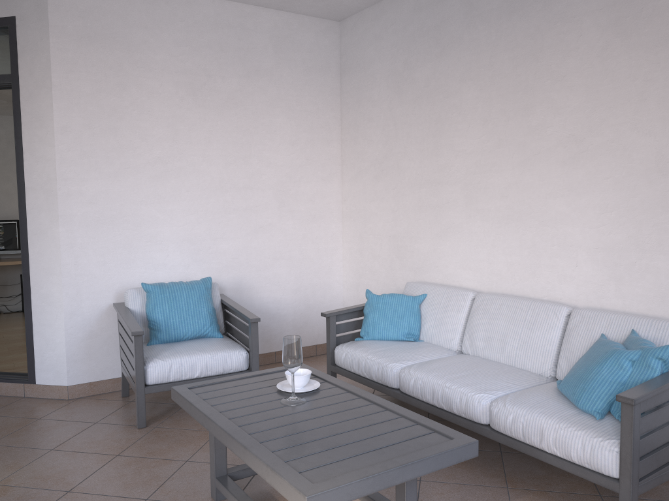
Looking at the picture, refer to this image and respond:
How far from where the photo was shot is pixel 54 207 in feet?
12.8

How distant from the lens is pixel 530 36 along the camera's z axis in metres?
3.39

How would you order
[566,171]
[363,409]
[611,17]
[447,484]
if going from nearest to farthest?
1. [363,409]
2. [447,484]
3. [611,17]
4. [566,171]

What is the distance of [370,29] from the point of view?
15.3ft

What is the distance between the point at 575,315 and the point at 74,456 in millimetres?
2745

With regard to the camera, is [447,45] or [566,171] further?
[447,45]

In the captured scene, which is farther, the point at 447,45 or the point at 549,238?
the point at 447,45

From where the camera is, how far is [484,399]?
2.79 metres

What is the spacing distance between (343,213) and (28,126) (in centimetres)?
252

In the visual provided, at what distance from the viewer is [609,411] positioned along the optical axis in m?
2.44

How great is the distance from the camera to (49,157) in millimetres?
3876

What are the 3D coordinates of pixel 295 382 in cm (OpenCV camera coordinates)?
(-18, 60, 264)

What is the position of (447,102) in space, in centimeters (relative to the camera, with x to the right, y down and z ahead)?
(78, -102, 398)

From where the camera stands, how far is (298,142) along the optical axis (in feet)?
15.9

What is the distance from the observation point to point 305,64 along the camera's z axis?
485cm

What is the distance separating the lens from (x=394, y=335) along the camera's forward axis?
381 cm

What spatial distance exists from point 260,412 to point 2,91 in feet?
18.4

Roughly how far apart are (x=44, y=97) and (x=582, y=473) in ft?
12.5

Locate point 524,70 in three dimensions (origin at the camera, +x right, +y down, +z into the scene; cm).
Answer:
(113, -107, 343)

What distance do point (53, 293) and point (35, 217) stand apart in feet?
1.75

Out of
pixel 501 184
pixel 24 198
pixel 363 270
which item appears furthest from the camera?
pixel 363 270

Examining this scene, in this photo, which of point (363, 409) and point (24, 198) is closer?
point (363, 409)

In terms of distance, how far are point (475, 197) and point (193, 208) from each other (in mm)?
2082
